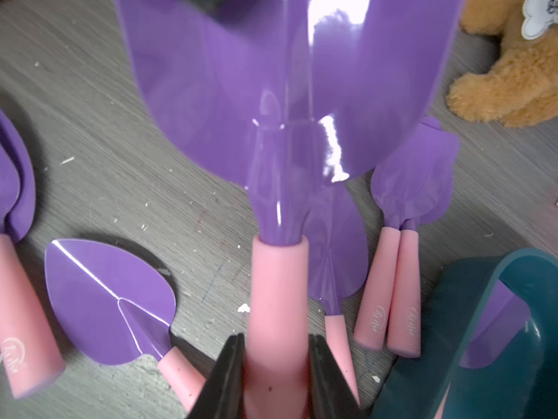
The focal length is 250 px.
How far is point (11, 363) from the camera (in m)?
0.16
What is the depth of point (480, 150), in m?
0.29
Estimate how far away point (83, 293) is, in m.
0.19
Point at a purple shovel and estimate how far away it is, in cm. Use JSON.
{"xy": [411, 184], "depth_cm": 24.4}
